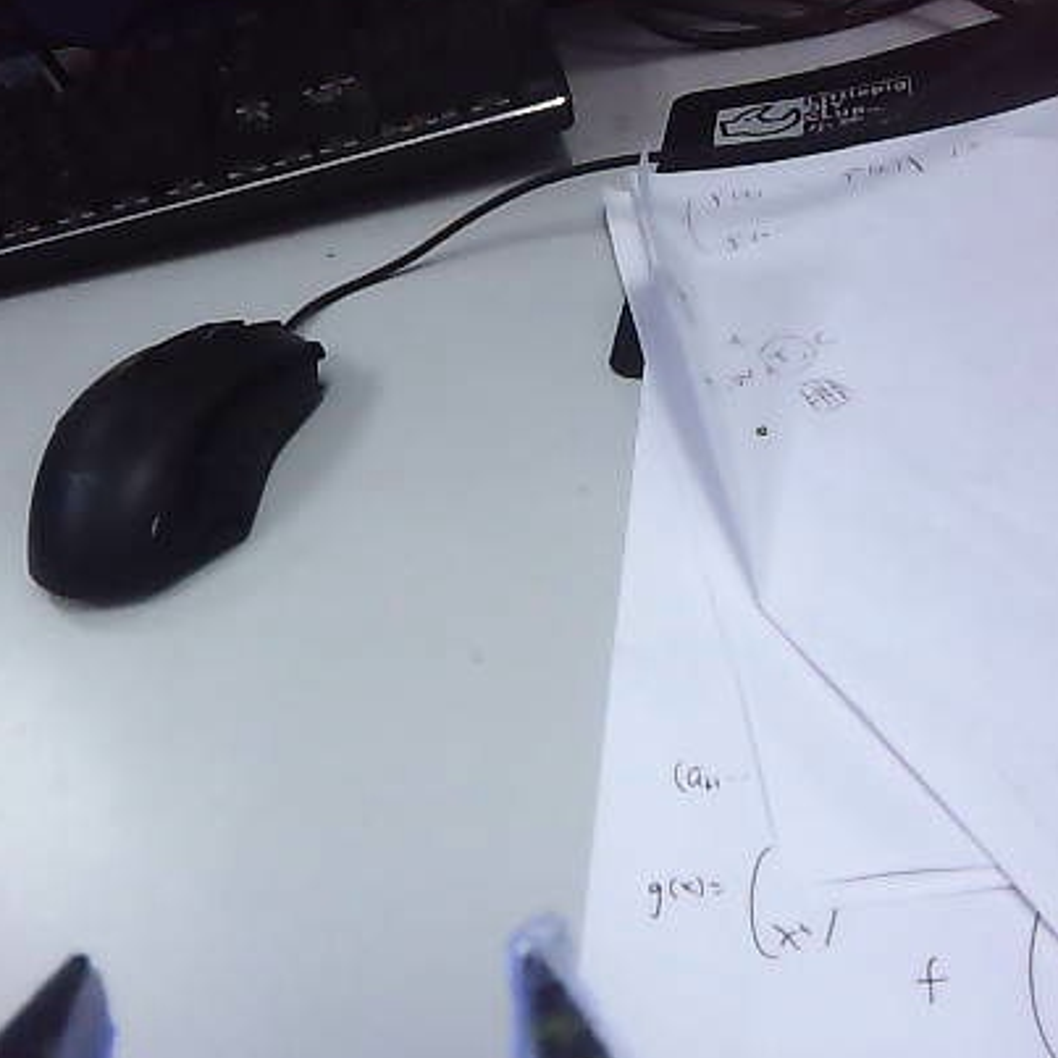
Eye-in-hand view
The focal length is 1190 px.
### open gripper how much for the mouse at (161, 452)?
6.3cm, roughly.

